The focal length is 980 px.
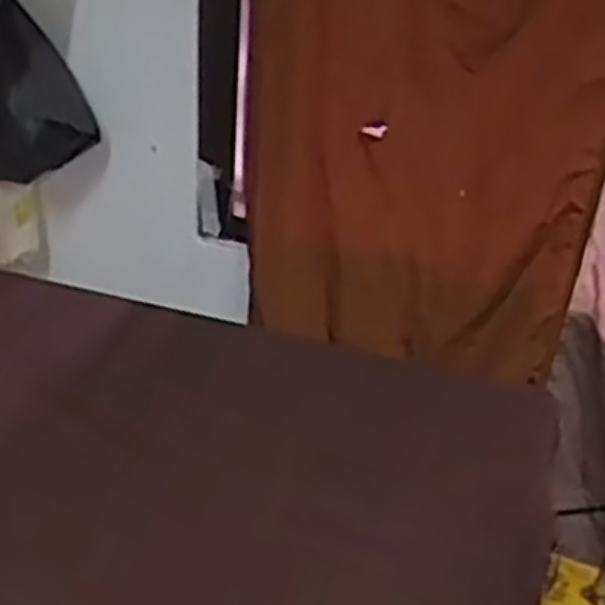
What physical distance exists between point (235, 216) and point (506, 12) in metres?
0.430

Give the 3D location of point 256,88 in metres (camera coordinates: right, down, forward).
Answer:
(-0.052, -0.235, 1.096)

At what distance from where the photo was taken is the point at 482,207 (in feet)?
3.650

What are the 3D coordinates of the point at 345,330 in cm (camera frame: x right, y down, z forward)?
(5.4, 3.7, 128.3)

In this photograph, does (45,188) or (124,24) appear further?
(45,188)

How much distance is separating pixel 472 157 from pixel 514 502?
38.6cm

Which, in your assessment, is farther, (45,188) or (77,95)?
(45,188)

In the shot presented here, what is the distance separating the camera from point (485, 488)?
0.875 meters

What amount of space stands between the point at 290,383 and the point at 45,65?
1.591 ft

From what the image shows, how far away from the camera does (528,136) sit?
1.041 m

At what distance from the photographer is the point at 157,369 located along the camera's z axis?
0.873 meters

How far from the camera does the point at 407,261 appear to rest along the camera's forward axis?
1.178 m

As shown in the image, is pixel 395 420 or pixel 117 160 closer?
pixel 395 420

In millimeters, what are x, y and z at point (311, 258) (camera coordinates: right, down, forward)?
(9, -54, 1221)

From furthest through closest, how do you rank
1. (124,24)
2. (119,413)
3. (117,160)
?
(117,160) > (124,24) > (119,413)

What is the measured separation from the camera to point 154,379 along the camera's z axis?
34.09 inches

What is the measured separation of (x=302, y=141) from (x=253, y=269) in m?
0.197

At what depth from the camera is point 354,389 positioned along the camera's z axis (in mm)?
871

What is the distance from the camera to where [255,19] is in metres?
1.036

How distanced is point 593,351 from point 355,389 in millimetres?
387

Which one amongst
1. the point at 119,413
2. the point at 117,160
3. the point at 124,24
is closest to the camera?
the point at 119,413

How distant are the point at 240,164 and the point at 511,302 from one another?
13.82 inches

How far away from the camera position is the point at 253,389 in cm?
86.7
